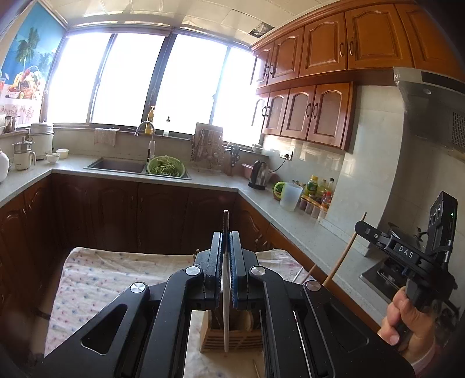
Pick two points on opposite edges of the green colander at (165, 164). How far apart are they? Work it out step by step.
True span ≈ 30.9 cm
Edge pixels: (147, 163), (185, 167)
Span in the image = √((185 − 147)² + (167 − 163)²) = 38 px
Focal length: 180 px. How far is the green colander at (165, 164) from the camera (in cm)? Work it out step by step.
Depth = focal length × true span / span in the image = 180 × 30.9 / 38 = 146.4 cm
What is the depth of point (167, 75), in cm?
152.3
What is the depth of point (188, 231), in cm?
133.2
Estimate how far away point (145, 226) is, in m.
1.21
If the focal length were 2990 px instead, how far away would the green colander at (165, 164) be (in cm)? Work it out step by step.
Depth = focal length × true span / span in the image = 2990 × 30.9 / 38 = 2431.3 cm
